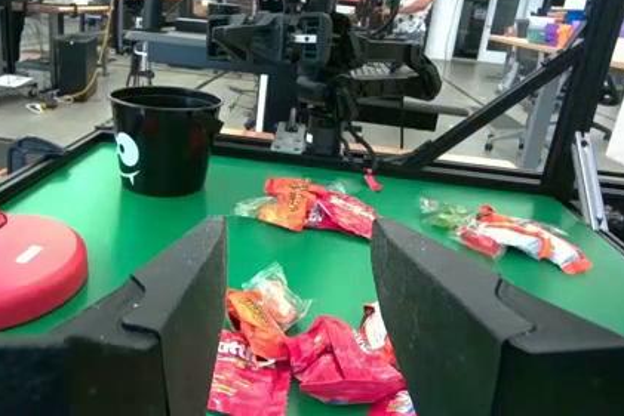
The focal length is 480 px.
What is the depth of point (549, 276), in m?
0.493
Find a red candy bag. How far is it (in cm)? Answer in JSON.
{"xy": [251, 384], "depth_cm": 30.9}
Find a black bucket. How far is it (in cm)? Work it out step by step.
Location: (169, 125)
Edges: (117, 141), (212, 141)
Span in pixels = 212 - 117 = 95 px
True span ≈ 11.5 cm
Distance from the camera = focal length × true span / span in pixels = 480 × 11.5 / 95 = 58.1 cm
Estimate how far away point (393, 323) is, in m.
0.092
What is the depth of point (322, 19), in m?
0.558
